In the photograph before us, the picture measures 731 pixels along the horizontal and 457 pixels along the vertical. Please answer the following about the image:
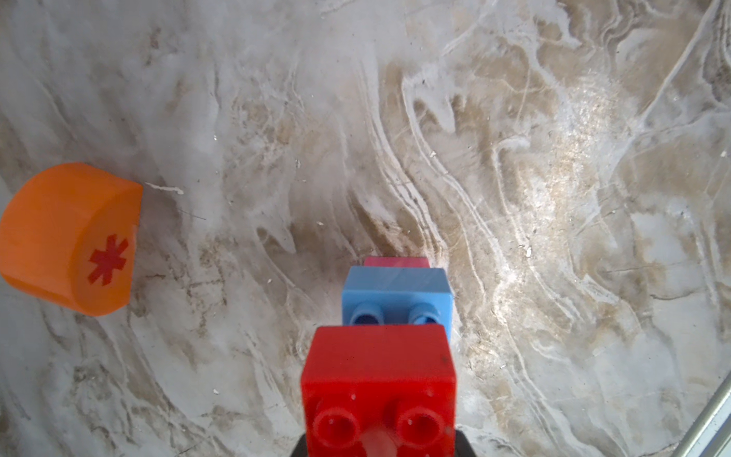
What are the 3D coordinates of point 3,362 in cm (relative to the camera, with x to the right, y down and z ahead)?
(-21.1, 7.4, 21.3)

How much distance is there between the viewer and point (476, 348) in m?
0.182

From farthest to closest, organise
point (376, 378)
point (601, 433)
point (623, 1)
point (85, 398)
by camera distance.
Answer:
point (85, 398) → point (601, 433) → point (623, 1) → point (376, 378)

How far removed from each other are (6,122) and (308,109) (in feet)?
0.472

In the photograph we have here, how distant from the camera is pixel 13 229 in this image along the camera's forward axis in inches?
5.90

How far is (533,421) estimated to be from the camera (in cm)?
19.0

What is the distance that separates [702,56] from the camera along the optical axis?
14.2 cm

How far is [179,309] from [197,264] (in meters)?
0.028

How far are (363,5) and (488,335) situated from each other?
157mm

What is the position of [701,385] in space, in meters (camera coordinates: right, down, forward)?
(0.184, 0.080, 0.176)

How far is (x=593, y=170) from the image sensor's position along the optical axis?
15.6 centimetres

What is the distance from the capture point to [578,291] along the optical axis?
0.558ft

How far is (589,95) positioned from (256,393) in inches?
8.71

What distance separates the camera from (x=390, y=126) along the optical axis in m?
0.161

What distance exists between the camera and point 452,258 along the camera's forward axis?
0.172 metres

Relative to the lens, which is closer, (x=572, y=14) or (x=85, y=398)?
(x=572, y=14)

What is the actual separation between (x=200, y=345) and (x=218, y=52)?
0.461 feet

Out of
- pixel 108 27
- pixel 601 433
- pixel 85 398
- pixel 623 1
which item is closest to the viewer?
pixel 623 1

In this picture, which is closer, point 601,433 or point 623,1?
point 623,1

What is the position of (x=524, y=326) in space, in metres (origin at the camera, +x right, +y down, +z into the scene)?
(0.084, 0.049, 0.177)

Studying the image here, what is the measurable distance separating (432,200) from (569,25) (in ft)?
0.285

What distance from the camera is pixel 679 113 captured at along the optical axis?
0.148 meters

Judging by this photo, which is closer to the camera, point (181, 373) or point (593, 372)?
point (593, 372)
